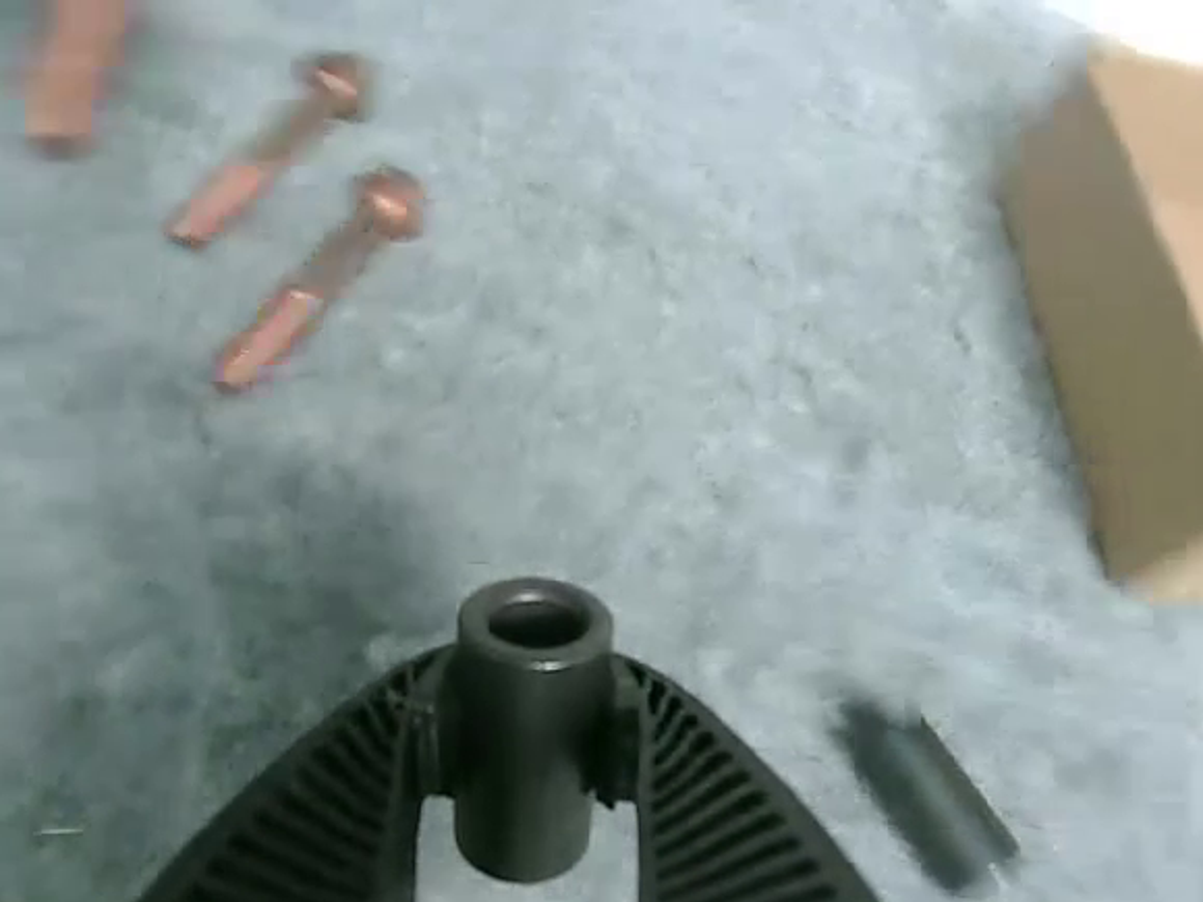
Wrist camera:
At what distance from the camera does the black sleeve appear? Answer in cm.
Roughly 10.6 centimetres.
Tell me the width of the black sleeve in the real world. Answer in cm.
Roughly 2.1 centimetres.
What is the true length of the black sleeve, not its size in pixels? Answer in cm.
Roughly 3.9 centimetres.
